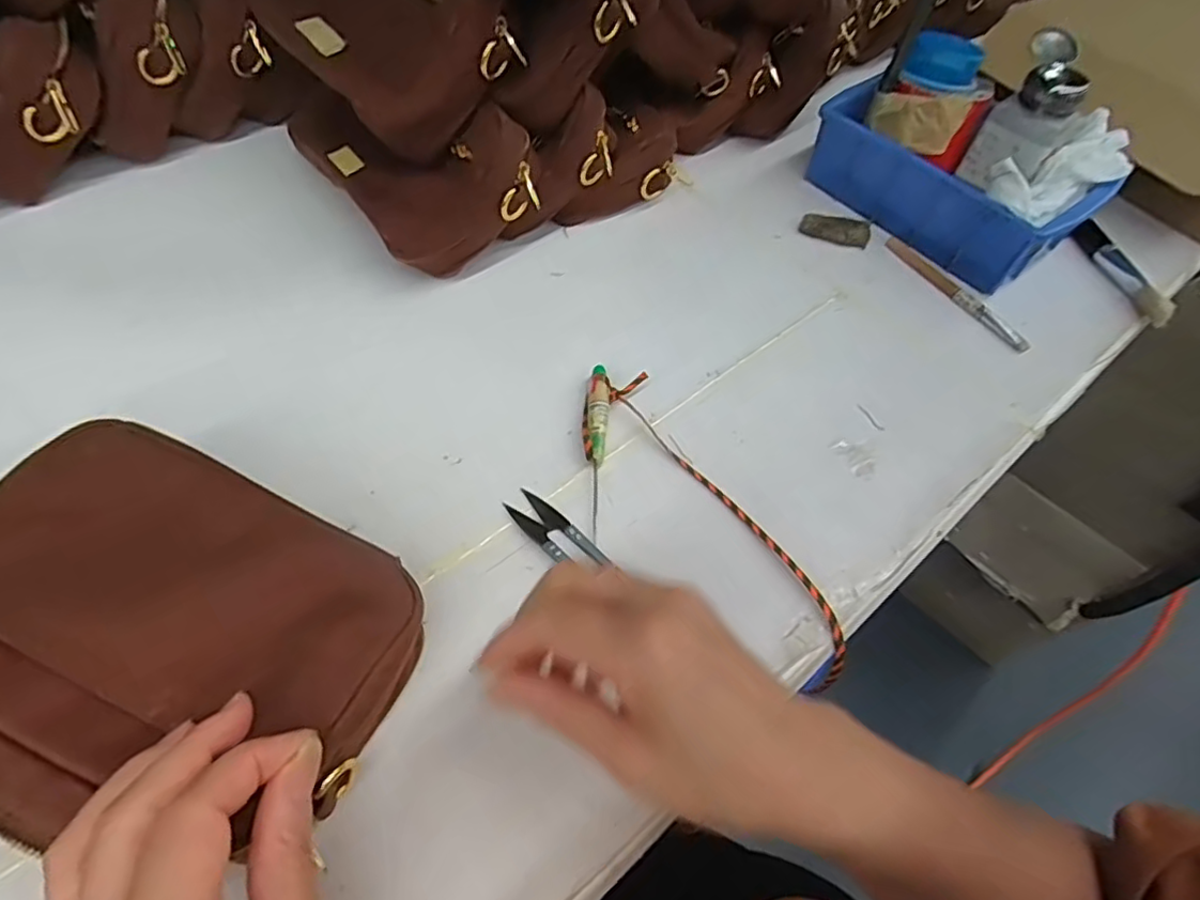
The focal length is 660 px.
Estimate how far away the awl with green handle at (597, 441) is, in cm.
38.8
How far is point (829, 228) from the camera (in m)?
0.505
